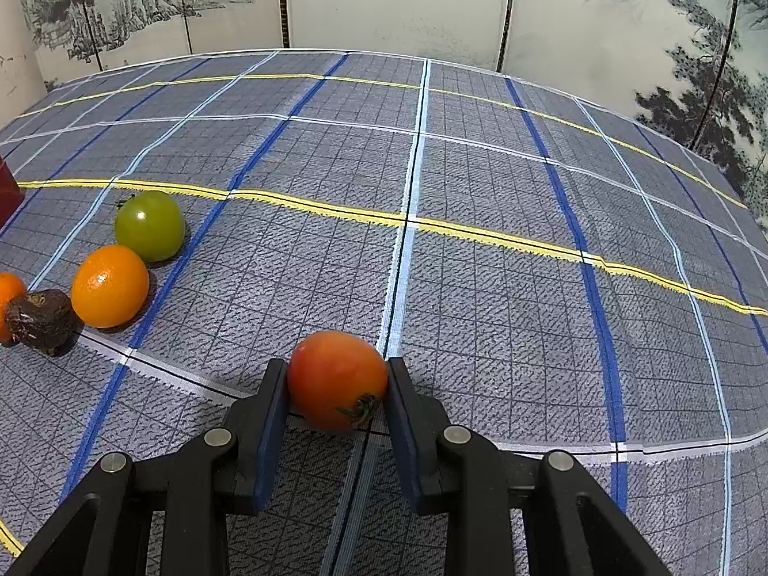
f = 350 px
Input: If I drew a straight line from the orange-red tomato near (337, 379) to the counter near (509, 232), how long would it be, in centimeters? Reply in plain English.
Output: The Euclidean distance from the orange-red tomato near (337, 379) to the counter near (509, 232) measures 13.4 cm.
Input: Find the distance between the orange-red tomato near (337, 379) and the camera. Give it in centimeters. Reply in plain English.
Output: The distance between the camera and the orange-red tomato near (337, 379) comes out to 10.0 cm.
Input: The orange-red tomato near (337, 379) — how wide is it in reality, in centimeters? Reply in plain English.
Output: Width-wise, the orange-red tomato near (337, 379) comes in at 3.1 cm.
